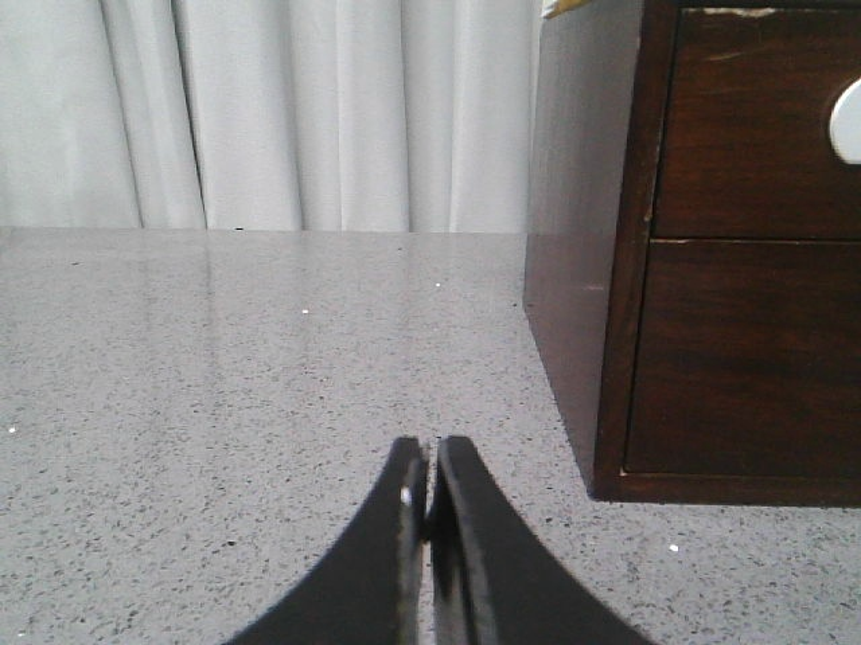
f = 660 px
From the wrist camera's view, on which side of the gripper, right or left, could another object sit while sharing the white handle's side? right
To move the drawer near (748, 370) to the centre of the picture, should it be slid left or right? left
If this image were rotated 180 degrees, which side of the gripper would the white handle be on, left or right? left
